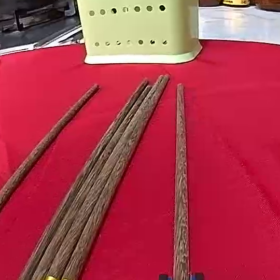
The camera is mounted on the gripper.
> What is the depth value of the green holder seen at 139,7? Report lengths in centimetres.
roughly 34.1 centimetres
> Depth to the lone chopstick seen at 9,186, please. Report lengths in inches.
roughly 7.8 inches
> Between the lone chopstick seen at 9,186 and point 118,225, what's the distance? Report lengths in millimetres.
roughly 86 millimetres
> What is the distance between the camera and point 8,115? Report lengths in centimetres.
roughly 30.5 centimetres
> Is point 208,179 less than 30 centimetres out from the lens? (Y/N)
Y
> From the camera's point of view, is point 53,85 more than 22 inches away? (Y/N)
N
